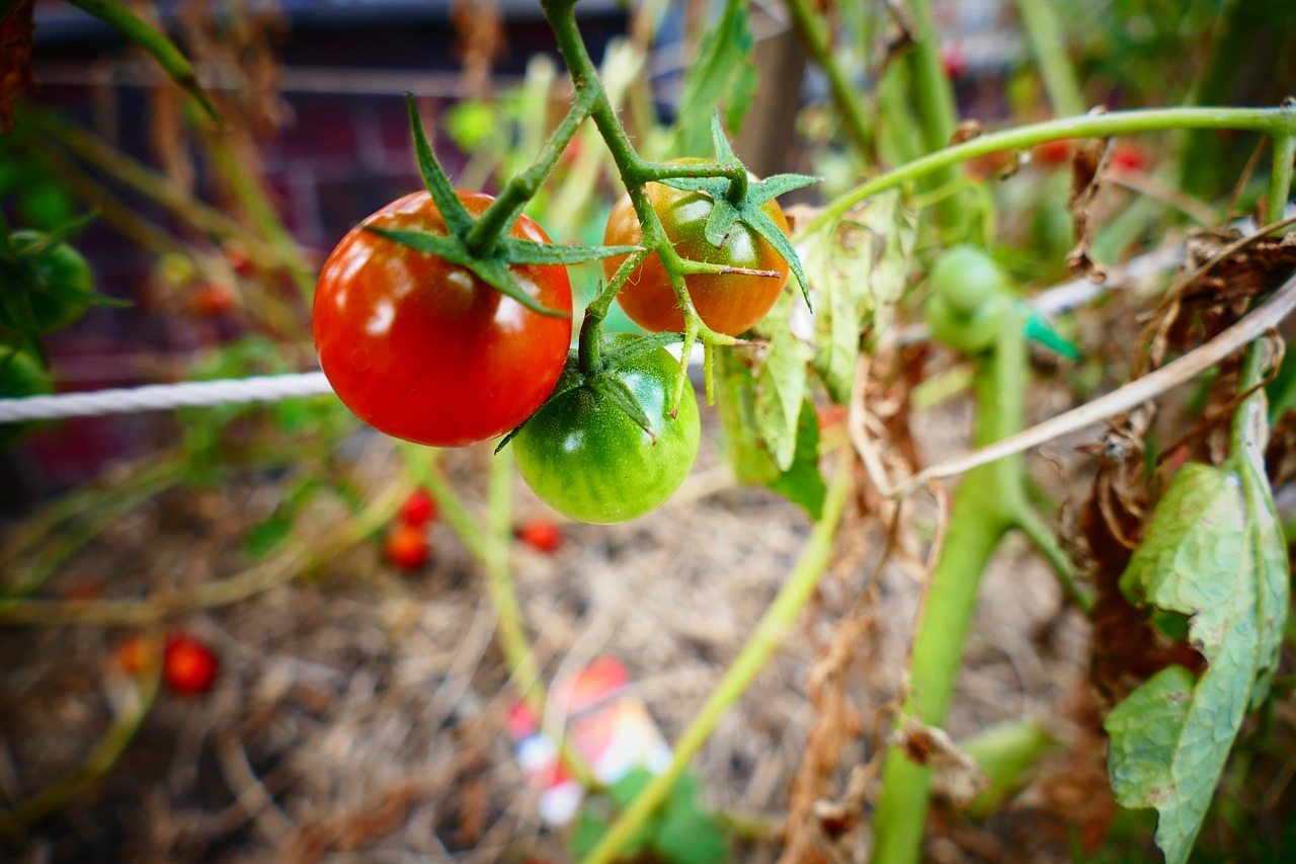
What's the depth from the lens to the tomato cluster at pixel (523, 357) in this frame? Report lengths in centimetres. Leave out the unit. 10.7
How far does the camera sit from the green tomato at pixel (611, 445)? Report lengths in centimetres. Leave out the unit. 12.0
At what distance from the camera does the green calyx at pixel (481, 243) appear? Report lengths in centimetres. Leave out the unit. 10.0
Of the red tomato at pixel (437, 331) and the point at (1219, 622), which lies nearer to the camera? red tomato at pixel (437, 331)
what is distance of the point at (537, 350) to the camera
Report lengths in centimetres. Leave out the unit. 10.7
